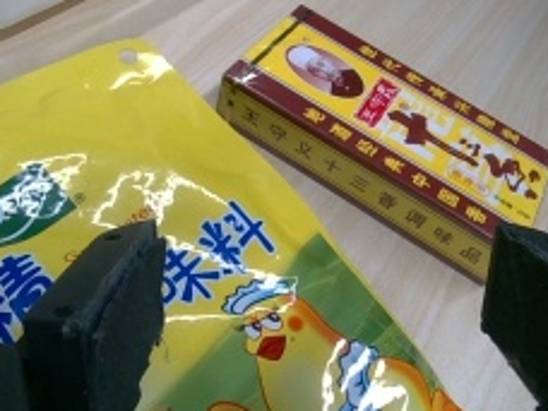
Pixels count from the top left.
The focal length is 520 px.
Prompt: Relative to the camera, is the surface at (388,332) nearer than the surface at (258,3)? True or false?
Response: True.

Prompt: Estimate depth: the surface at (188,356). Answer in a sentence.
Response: The camera is 12.9 cm from the surface at (188,356).

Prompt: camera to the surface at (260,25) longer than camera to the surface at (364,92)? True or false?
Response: True.

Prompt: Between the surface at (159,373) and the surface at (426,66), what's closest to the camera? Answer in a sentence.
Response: That's the surface at (159,373).

